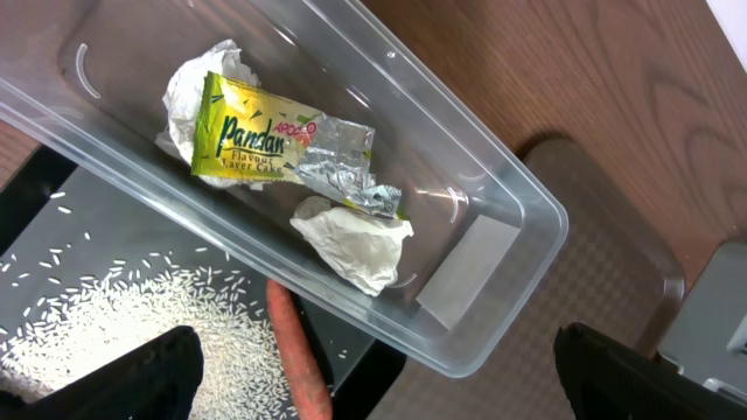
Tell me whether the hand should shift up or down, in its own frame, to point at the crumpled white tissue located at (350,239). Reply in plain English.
In gripper coordinates, pointing straight at the crumpled white tissue located at (350,239) requires the gripper to move down.
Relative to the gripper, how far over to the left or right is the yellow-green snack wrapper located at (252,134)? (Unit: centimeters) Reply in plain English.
The off-center distance of the yellow-green snack wrapper located at (252,134) from the gripper centerline is 7 centimeters to the left.
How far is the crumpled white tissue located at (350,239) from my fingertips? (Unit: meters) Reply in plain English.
The distance from the fingertips to the crumpled white tissue located at (350,239) is 0.17 meters.
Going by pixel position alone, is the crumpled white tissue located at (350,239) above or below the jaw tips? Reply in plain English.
In the shot, the crumpled white tissue located at (350,239) is above the jaw tips.
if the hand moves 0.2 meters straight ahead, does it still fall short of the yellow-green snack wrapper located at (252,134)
no
